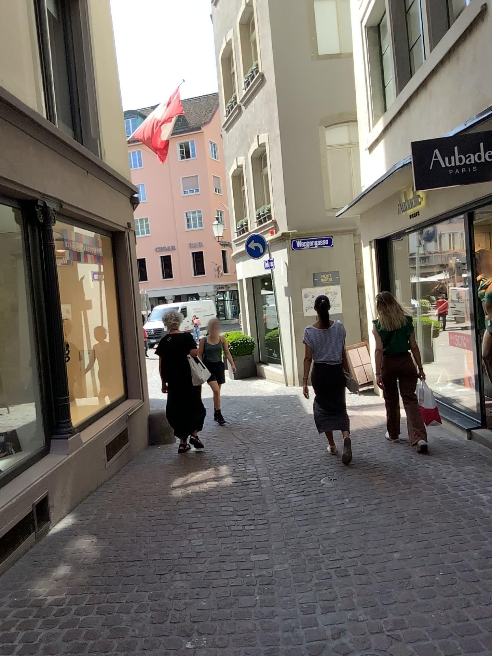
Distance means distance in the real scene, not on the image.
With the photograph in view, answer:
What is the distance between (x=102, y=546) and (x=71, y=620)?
90 cm

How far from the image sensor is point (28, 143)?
4066 mm

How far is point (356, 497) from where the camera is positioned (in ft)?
13.8

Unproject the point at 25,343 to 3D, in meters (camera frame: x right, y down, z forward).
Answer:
(-1.83, 0.14, 4.50)

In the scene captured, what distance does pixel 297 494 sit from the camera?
444 cm

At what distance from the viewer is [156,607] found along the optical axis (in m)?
2.79

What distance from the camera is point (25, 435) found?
4457 mm

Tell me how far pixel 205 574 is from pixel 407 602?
114 cm

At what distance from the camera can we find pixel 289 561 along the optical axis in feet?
10.6

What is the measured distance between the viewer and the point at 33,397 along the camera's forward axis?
178 inches

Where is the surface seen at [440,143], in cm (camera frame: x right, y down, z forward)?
(147, -138, 412)

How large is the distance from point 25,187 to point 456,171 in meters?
3.19

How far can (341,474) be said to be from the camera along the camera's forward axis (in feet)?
15.9

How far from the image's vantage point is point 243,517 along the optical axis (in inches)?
158

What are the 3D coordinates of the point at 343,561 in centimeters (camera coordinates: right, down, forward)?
(56, 136, 315)

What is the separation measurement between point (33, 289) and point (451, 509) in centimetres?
357
